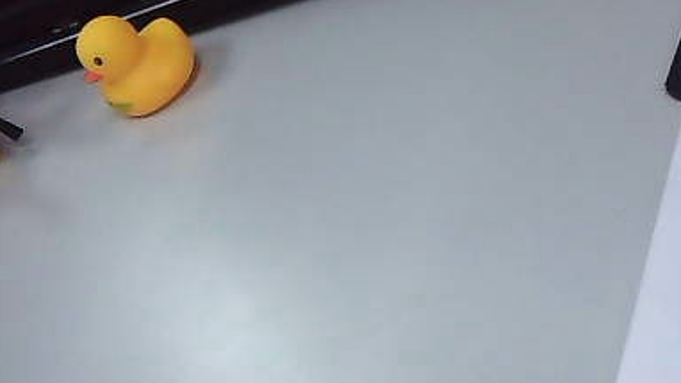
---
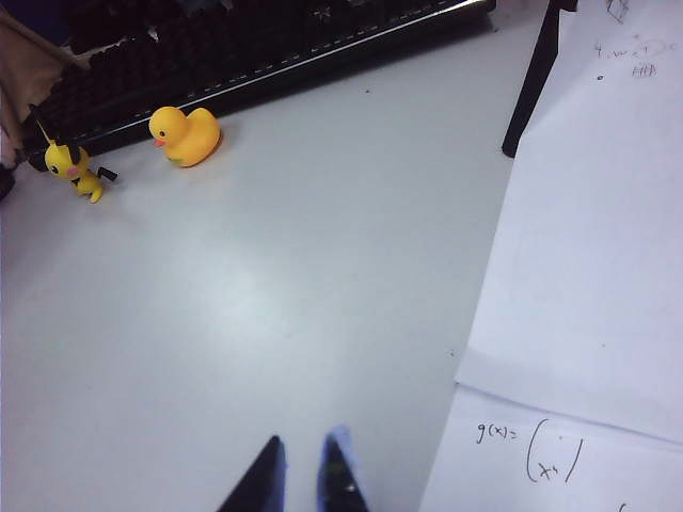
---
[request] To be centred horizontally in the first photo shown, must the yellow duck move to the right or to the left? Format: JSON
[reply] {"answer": "right"}
